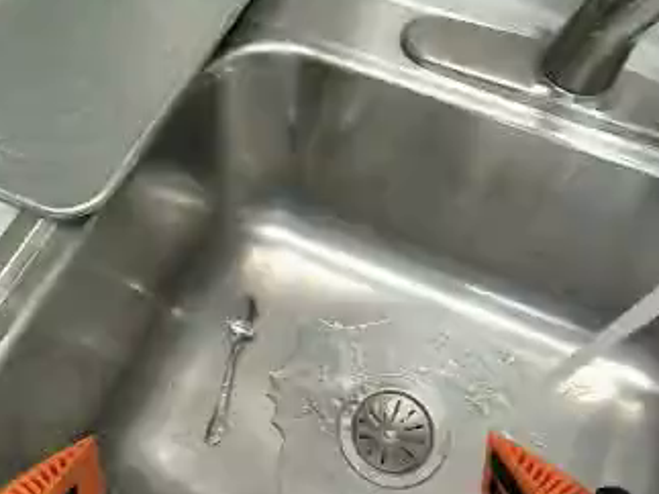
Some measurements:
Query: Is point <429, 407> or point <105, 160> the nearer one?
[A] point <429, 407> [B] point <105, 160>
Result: B
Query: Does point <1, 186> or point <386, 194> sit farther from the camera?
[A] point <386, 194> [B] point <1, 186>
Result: A
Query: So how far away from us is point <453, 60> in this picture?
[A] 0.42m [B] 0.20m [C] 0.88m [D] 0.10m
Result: A
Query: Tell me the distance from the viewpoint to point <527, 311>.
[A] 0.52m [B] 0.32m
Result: A
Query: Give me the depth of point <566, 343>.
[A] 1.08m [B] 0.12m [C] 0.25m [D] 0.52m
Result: D
